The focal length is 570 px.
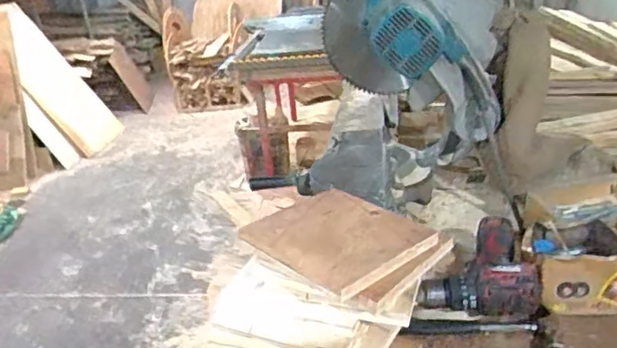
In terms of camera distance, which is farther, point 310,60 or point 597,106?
point 310,60

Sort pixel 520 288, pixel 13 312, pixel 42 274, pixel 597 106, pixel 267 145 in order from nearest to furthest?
pixel 520 288 < pixel 597 106 < pixel 13 312 < pixel 42 274 < pixel 267 145

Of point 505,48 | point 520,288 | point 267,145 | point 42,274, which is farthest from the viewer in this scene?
point 267,145

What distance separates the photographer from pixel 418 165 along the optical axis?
1.032 m

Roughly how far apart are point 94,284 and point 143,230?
14.94 inches

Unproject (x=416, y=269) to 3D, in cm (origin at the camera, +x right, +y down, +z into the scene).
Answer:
(11.8, 10.4, 62.0)

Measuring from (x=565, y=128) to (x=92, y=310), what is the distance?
1.675 meters

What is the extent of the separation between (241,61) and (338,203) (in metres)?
1.728

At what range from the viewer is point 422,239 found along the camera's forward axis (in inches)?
25.38

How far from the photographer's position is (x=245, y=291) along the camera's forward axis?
2.263 ft

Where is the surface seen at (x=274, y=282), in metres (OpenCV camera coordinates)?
(-0.039, 0.126, 0.663)

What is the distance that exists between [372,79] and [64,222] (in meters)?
2.065

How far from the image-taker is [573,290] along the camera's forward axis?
0.702 meters

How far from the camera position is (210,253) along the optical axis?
2286 millimetres

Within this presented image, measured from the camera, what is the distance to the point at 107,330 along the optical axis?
193.0cm

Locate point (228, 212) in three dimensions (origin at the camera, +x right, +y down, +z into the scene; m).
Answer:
(-0.356, 0.169, 2.519)

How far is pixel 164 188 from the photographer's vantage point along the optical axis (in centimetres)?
287.5

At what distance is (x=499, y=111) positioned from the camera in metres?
0.918

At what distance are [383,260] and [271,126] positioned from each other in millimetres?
1997

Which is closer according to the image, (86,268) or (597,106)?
(597,106)

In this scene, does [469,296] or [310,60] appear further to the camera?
[310,60]

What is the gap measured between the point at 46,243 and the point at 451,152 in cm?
202.7

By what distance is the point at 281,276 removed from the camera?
25.98 inches
